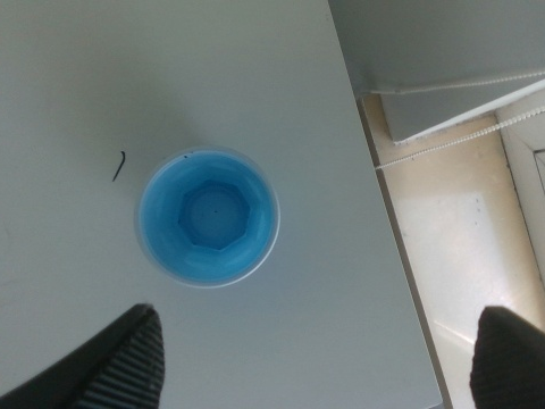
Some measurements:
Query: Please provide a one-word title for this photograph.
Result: Tabletop
Query: What's the approach distance from the fingertips to the cup located at [208, 216] in centimeters?
Result: 21.4 cm
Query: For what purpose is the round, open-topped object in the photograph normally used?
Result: It is normally used for holding drinks.
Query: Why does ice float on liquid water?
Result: Ice floats because it is less dense than liquid water.
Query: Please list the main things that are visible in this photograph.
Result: The photograph shows a blue cup, a pale tabletop with a small dark mark, a beaded cord, a light-coloured surface beside the table, and two dark gripper fingers.
Query: so is the cup located at [208, 216] left of the tool tip or what
(yes/no)
Result: yes
